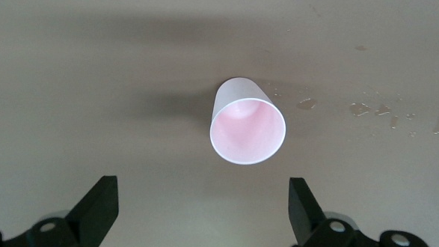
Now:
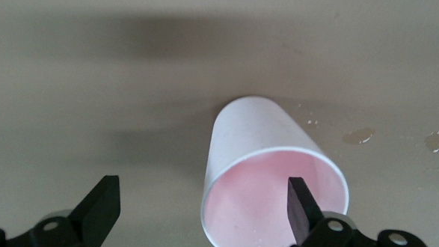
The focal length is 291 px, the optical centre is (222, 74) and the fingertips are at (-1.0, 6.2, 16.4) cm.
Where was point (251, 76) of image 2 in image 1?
[238, 65]
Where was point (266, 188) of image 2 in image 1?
[247, 131]
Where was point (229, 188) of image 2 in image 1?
[223, 127]
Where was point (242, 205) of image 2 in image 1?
[232, 138]
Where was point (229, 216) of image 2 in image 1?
[224, 141]
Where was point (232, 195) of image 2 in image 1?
[225, 131]
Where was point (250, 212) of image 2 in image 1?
[237, 142]
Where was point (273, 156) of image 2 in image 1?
[252, 115]
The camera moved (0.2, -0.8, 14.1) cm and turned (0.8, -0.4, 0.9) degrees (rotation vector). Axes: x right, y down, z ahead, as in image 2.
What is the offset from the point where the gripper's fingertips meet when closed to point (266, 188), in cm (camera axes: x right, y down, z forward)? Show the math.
In image 1: (247, 131)
Lens distortion: small
With the camera's turn undone = (247, 131) rotated by (-0.8, 0.4, -0.9) degrees = (250, 135)
Parallax in y = 135 - 188 = -53 px
Pixels from centre = 135 - 74 = 61 px
Depth = (focal length · move down - pixels from centre · move ahead) / parallax = (291 · (-0.8) - 61 · 14.1) / (-53) = (-232.8 - 860.1) / (-53) = -1092.9 / (-53) = 20.6 cm
Right of the camera = (x - centre x) · depth / focal length = (266 - 222) · 20.6 / 291 = 3.1 cm
Down from the camera = (y - centre y) · depth / focal length = (188 - 74) · 20.6 / 291 = 8.1 cm
Offset = (right, down, depth) - fingertips = (3.1, 8.1, 20.6) - (-1.0, 6.2, 16.4) = (4.1, 1.9, 4.2) cm
Would the fingertips close on that exact spot? no
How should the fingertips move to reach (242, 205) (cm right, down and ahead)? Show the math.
In image 1: (232, 138)
Lens distortion: small
With the camera's turn undone = (232, 138) rotated by (-0.8, 0.4, -0.9) degrees = (235, 142)
Parallax in y = 142 - 205 = -63 px
Pixels from centre = 142 - 74 = 68 px
Depth = (focal length · move down - pixels from centre · move ahead) / parallax = (291 · (-0.8) - 68 · 14.1) / (-63) = (-232.8 - 958.8) / (-63) = -1191.6 / (-63) = 18.9 cm
Right of the camera = (x - centre x) · depth / focal length = (242 - 222) · 18.9 / 291 = 1.3 cm
Down from the camera = (y - centre y) · depth / focal length = (205 - 74) · 18.9 / 291 = 8.5 cm
Offset = (right, down, depth) - fingertips = (1.3, 8.5, 18.9) - (-1.0, 6.2, 16.4) = (2.3, 2.3, 2.5) cm
Would the fingertips close on that exact spot? no
